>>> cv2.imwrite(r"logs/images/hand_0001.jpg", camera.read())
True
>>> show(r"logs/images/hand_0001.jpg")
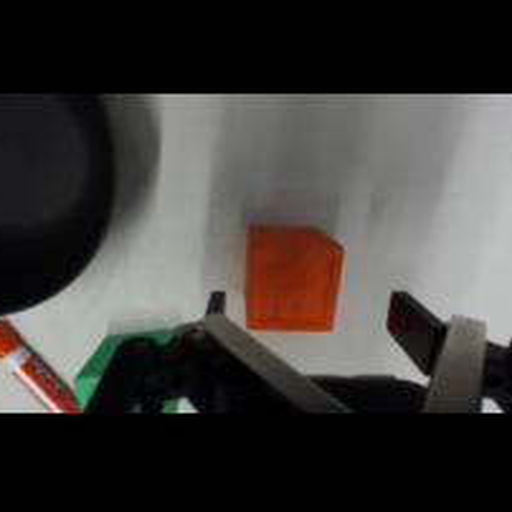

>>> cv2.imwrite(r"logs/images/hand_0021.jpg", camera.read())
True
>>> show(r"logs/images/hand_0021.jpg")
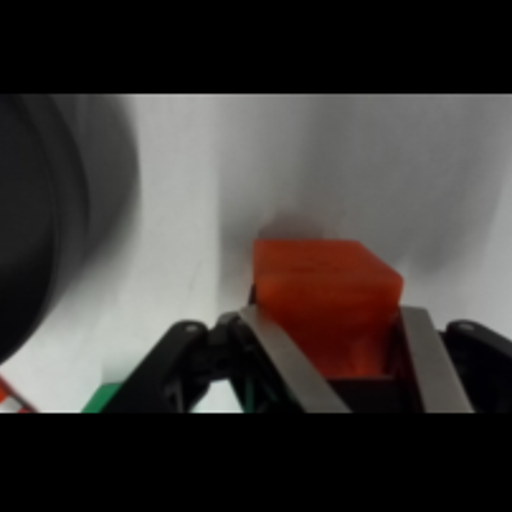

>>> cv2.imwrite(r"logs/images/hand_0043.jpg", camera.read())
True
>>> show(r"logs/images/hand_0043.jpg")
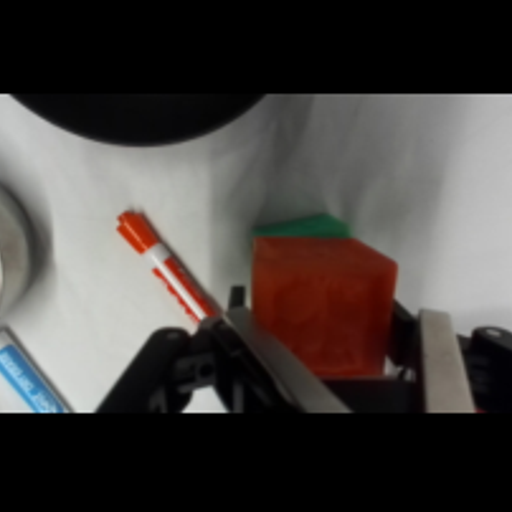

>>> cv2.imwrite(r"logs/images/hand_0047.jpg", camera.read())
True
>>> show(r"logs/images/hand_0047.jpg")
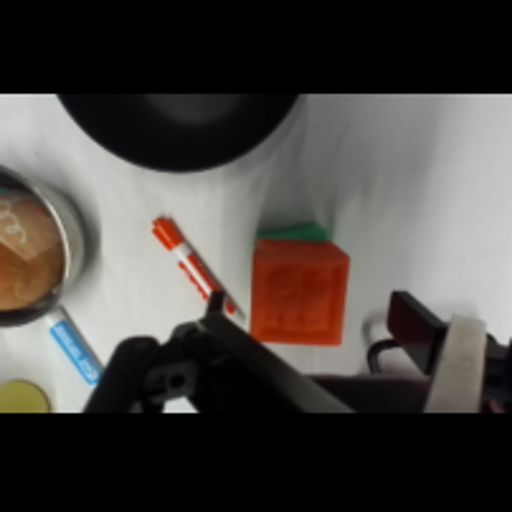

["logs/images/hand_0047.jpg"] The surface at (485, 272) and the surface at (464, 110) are 137 mm apart.
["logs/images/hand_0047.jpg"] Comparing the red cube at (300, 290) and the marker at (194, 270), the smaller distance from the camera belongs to the red cube.
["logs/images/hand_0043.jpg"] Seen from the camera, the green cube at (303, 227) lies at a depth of 191 mm.
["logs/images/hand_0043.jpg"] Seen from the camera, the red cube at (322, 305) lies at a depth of 112 mm.
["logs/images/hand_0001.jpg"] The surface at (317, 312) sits 183 mm from the camera.
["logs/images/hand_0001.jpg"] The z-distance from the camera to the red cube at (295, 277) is 176 mm.
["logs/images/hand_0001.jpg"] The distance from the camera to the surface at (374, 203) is 220 mm.
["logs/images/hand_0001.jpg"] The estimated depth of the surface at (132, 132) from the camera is 198 mm.
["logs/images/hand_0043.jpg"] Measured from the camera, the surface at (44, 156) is 200 mm away.
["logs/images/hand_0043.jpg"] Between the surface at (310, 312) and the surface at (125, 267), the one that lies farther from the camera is the surface at (125, 267).
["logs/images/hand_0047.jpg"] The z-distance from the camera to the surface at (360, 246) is 271 mm.
